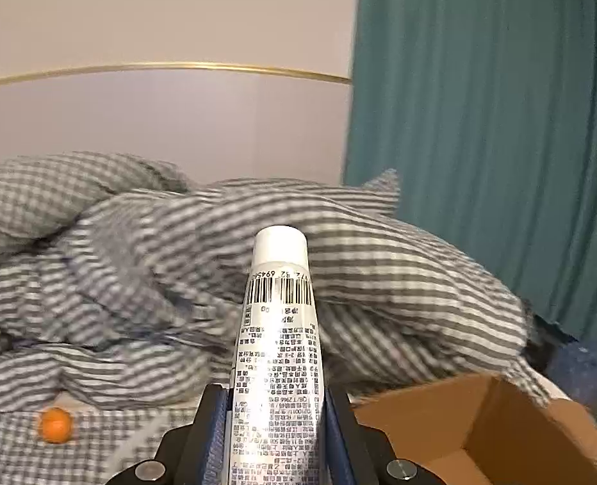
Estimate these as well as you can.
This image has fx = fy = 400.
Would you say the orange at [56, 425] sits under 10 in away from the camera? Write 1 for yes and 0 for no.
0
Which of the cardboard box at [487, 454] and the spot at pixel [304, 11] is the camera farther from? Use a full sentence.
Between the cardboard box at [487, 454] and the spot at pixel [304, 11], the one lying at greater depth is the spot at pixel [304, 11].
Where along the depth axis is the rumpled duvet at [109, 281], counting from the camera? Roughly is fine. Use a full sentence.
The camera is separated from the rumpled duvet at [109, 281] by 20 in.
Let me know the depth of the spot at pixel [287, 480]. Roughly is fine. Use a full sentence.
The camera's distance to the spot at pixel [287, 480] comes out to 4 in.
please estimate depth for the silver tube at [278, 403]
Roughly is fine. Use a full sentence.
The camera is separated from the silver tube at [278, 403] by 4 in.
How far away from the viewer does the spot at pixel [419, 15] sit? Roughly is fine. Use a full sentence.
Along the camera's viewing axis, the spot at pixel [419, 15] is 56 in out.
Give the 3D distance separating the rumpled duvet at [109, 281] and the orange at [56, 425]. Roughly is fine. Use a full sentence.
The distance from the rumpled duvet at [109, 281] to the orange at [56, 425] is 9 in.
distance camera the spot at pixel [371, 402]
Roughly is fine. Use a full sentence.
From the lens, the spot at pixel [371, 402] is about 16 in away.
